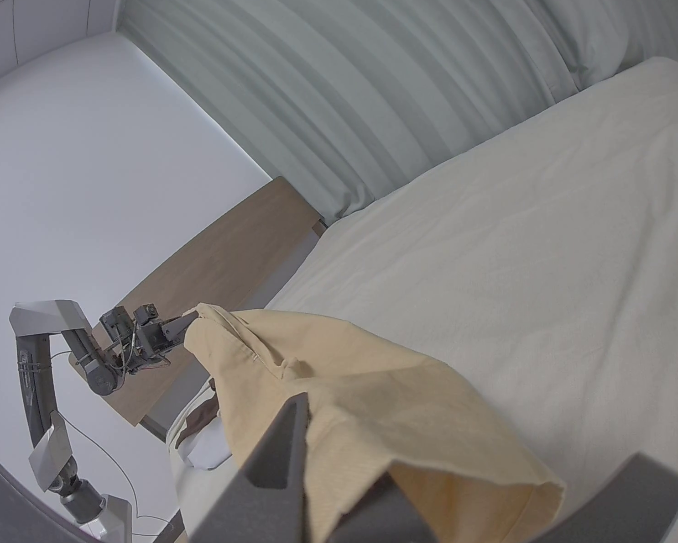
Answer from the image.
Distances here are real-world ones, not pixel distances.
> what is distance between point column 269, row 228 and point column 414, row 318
~107.6 centimeters.
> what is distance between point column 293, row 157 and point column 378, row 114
~55.8 centimeters.
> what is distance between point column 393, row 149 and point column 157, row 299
~127.8 centimeters.
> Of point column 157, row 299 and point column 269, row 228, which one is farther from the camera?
Point column 269, row 228.
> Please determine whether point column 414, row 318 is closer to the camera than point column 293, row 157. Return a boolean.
True
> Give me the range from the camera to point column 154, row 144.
~100.8 centimeters.
